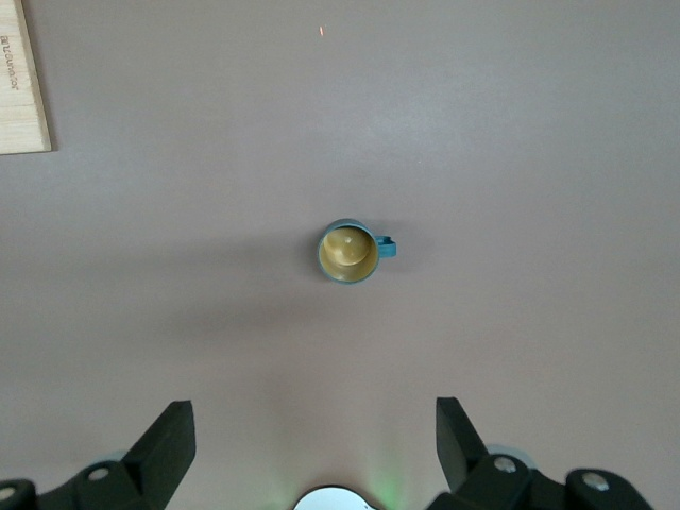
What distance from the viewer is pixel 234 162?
61.3 cm

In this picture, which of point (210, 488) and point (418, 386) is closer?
point (418, 386)

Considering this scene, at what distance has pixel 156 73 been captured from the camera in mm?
591

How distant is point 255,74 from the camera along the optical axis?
58.9cm

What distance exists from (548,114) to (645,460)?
1.992 feet

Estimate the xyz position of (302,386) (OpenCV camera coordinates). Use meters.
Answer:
(-0.067, 0.215, 0.682)

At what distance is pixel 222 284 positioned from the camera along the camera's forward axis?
2.133ft

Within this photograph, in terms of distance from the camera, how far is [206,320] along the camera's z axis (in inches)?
26.06

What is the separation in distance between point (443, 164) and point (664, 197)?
13.33 inches

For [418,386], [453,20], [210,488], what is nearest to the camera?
[453,20]

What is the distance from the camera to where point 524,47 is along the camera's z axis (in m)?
0.576

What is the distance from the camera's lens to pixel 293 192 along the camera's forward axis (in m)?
0.621

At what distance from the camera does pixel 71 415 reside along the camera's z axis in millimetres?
699

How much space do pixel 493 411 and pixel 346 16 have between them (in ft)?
2.152

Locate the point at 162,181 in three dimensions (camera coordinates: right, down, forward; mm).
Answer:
(-274, -114, 620)

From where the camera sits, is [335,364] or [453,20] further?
[335,364]

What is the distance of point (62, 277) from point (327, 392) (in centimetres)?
46.7

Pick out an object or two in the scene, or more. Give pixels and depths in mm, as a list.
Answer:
- cup (349,252): 628 mm
